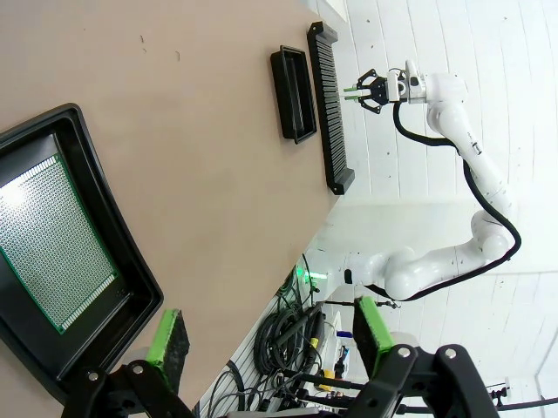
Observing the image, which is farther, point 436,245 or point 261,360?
point 436,245

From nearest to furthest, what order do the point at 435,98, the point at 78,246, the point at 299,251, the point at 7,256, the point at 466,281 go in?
the point at 7,256 → the point at 78,246 → the point at 299,251 → the point at 435,98 → the point at 466,281

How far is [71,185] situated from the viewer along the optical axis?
0.687 ft

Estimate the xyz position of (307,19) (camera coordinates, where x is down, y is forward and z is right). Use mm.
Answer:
(-516, 729, 77)

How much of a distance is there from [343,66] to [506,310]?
7.373ft

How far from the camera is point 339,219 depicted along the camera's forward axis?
2.141 m

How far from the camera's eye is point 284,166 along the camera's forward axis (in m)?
0.590

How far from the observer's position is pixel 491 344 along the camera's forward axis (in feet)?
7.040

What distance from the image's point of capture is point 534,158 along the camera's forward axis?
1579 millimetres

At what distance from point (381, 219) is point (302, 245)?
57.96 inches

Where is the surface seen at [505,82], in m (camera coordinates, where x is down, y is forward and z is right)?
(-0.832, 1.508, 1.442)

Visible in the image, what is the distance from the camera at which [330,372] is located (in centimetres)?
109.1

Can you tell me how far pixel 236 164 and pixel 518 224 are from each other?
218.5 centimetres

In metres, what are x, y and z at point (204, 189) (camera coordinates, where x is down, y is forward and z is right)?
(-0.028, 0.371, -0.089)

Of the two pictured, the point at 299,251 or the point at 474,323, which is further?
the point at 474,323

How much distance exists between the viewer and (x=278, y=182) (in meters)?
0.568

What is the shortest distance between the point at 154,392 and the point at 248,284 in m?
0.385

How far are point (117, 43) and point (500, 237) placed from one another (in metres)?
0.917

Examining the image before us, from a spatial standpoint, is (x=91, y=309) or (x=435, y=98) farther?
(x=435, y=98)

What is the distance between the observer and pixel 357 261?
103.0 centimetres

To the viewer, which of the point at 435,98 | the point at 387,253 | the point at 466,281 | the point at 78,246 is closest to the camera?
the point at 78,246

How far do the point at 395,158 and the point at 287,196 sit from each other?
60.72 inches

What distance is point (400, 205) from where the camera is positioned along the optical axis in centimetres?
193.0
